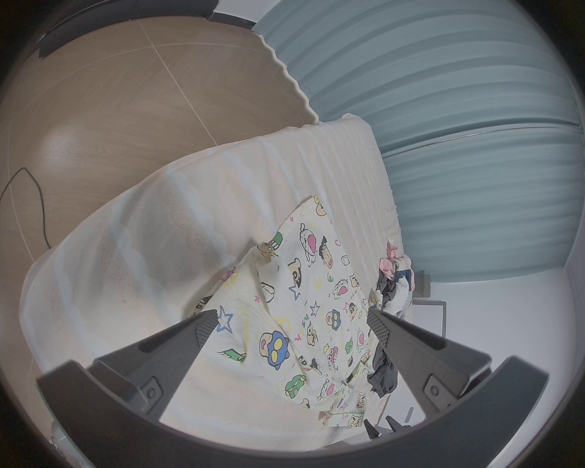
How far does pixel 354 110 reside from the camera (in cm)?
103.4

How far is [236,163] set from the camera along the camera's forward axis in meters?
0.193

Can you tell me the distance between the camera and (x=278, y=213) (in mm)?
226

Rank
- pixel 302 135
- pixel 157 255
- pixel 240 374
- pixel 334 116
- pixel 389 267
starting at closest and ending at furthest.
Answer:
1. pixel 157 255
2. pixel 240 374
3. pixel 302 135
4. pixel 389 267
5. pixel 334 116

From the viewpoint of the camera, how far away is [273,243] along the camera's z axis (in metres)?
0.203

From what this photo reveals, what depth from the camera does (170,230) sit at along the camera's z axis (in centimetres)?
12.7

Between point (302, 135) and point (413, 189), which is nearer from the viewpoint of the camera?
point (302, 135)

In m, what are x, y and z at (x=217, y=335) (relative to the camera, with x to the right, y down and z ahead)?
(-0.064, 0.085, 0.113)

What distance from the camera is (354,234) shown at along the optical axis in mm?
415

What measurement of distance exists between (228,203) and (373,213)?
0.565 m

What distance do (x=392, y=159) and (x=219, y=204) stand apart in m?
1.422

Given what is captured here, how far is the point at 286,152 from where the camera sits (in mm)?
264

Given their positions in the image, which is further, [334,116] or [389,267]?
[334,116]

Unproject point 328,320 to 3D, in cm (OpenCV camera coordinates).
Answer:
(6.8, 16.3, 27.4)

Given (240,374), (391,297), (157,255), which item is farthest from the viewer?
(391,297)

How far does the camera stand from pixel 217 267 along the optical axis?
0.154 meters

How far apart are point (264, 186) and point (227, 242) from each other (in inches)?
3.78

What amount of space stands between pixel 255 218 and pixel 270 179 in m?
0.069

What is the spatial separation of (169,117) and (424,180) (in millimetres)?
1701

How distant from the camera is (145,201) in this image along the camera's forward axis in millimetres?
116

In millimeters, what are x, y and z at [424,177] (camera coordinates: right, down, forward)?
(1091, -470, 1041)

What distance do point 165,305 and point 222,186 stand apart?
137mm

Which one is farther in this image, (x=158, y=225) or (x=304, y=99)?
(x=304, y=99)
